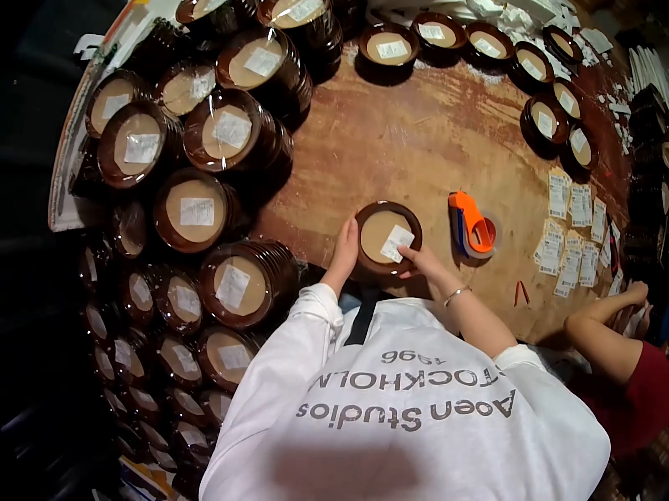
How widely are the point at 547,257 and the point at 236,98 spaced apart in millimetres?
818

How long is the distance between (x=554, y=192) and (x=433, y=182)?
386 mm

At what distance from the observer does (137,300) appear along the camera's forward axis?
483 millimetres

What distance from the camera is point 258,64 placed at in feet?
1.217

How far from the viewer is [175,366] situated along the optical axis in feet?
1.565

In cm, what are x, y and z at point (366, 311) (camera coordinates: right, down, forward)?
(6.3, 12.2, 49.8)

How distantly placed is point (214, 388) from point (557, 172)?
102.1 centimetres

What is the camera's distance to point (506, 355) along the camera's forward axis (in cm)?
28.3

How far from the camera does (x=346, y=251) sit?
46.8 centimetres

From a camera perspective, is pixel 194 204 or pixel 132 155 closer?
pixel 132 155

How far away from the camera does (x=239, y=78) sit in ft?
1.245

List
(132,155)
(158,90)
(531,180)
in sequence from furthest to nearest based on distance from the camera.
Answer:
(531,180)
(158,90)
(132,155)

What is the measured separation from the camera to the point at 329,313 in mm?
399

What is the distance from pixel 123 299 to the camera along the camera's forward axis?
0.471m

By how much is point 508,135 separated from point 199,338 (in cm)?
86.7

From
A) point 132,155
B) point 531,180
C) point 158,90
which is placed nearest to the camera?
point 132,155

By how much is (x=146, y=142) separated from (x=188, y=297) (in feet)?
1.021

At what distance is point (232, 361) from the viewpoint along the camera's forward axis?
448 mm

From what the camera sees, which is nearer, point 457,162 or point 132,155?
point 132,155

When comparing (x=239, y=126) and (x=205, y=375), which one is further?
(x=205, y=375)

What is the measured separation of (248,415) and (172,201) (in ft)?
1.206

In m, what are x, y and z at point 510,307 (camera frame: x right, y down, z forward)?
(0.469, 0.153, 0.559)

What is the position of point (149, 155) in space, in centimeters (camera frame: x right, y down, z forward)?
(-30.5, -15.5, 31.8)
